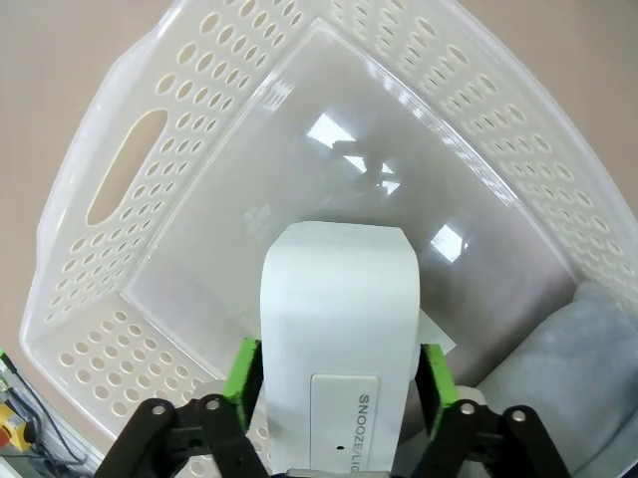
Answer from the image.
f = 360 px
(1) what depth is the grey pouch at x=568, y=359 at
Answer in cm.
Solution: Maybe 12.8 cm.
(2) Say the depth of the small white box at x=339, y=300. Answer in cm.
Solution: That's 9.6 cm.
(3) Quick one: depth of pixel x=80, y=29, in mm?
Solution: 162 mm or so.
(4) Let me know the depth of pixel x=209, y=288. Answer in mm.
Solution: Pixel x=209, y=288 sits about 191 mm away.
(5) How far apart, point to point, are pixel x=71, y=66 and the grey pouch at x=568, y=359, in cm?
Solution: Around 31.7 cm, point to point.
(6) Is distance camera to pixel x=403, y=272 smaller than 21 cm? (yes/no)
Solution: yes
